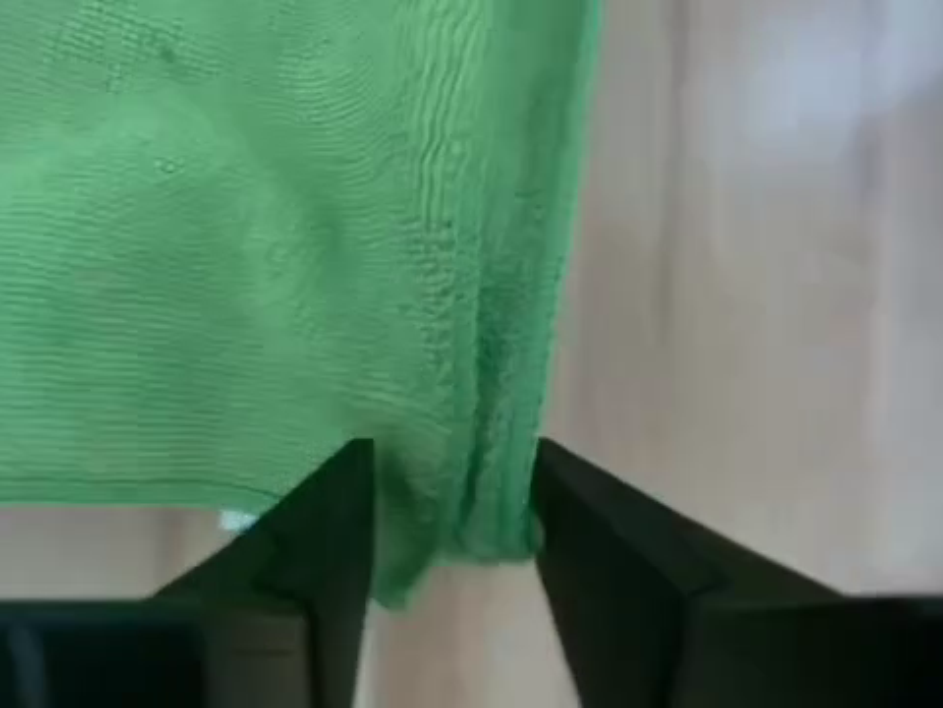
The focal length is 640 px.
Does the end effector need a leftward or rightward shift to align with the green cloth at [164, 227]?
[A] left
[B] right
[A]
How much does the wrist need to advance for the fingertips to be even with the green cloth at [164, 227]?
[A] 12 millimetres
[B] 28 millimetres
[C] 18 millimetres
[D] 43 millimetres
[B]
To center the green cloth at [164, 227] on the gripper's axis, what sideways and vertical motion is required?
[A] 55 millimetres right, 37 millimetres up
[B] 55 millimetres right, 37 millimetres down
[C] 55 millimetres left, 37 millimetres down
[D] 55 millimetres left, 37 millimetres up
[D]
